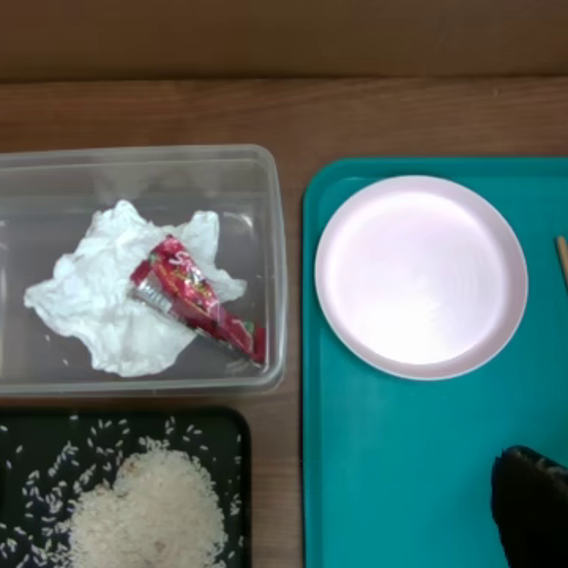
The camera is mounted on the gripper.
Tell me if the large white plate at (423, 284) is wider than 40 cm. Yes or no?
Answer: No.
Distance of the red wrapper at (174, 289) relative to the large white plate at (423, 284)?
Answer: 22.7 cm.
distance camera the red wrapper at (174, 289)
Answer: 42.8 cm.
